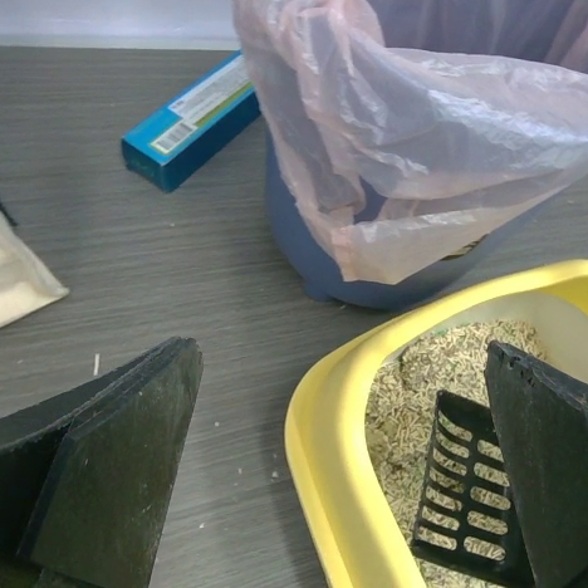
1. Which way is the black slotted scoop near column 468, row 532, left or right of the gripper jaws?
Right
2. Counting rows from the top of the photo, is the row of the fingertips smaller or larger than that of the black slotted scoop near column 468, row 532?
Smaller
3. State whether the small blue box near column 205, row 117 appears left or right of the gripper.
Left
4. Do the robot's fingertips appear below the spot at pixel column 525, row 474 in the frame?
No
